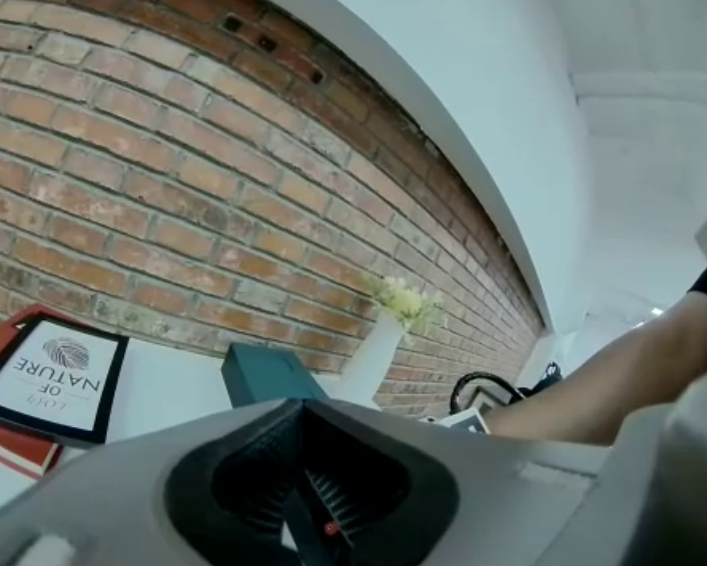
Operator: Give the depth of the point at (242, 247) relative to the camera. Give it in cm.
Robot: roughly 42.0 centimetres
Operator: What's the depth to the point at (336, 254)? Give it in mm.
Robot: roughly 552 millimetres
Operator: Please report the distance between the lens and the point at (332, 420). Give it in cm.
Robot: roughly 9.2 centimetres
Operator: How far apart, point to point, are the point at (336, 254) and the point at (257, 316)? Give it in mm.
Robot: roughly 228 millimetres
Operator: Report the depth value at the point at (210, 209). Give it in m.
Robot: roughly 0.365 metres
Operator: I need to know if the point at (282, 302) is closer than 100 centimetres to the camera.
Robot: yes
